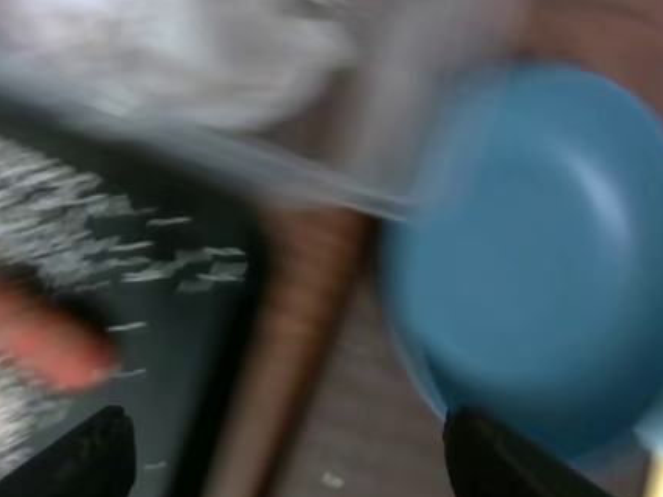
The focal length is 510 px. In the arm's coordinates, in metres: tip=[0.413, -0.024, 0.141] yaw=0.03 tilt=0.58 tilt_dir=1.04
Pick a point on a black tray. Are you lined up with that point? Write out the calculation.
Black tray: at (191, 344)
Spot straight below the gripper: (177, 332)
Error right in the image ≈ 0.007 m
Error up in the image ≈ -0.006 m
Image right, in the arm's axes = (cos(yaw), sin(yaw)) = (cos(0.03), sin(0.03)) = (1.000, 0.030)
Image up, in the arm's axes = (-sin(yaw), cos(yaw)) = (-0.030, 1.000)
Move = error right · image right + error up · image up = 0.007 · (1.000, 0.030) + (-0.006) · (-0.030, 1.000) = (0.007, -0.006) m
Goal = tip + move = (0.413, -0.024) + (0.007, -0.006) = (0.420, -0.030) m
Distance to move = √(0.007² + (-0.006)²) = 0.009 m
Lined up (within 0.02 m)? 0.009 < 0.02, so yes
